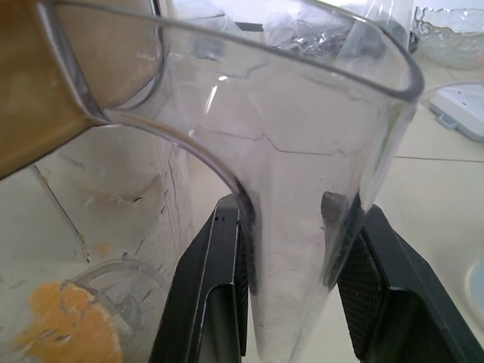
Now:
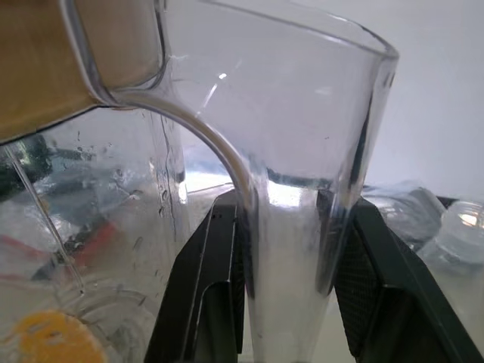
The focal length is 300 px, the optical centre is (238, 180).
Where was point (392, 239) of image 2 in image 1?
on the gripper
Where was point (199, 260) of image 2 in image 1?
on the gripper
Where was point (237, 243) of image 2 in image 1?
on the gripper
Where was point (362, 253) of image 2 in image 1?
on the gripper
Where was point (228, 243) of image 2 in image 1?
on the gripper
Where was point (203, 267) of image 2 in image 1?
on the gripper
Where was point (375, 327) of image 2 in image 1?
on the gripper
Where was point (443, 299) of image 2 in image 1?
on the gripper
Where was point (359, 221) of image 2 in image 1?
on the gripper
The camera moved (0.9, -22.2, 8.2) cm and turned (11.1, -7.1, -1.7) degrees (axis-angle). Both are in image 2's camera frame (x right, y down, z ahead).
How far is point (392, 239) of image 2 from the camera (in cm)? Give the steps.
In image 1: it moves with the camera, so can't triangulate
Estimated depth ≈ 6.9 cm
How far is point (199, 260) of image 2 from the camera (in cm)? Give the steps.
In image 1: it moves with the camera, so can't triangulate
Estimated depth ≈ 6.3 cm
